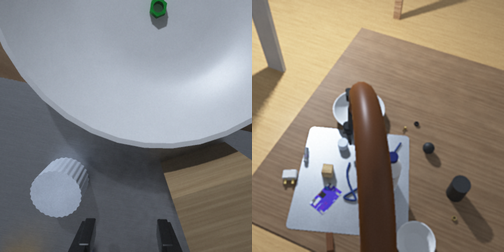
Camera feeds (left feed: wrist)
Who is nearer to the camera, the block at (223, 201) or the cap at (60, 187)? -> the block
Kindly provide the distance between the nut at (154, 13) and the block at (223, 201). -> 11.5 cm
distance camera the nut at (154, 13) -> 13.0 cm
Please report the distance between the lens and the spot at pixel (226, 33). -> 13.5 cm
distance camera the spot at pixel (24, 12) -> 11.9 cm
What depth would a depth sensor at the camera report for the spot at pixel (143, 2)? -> 13.3 cm
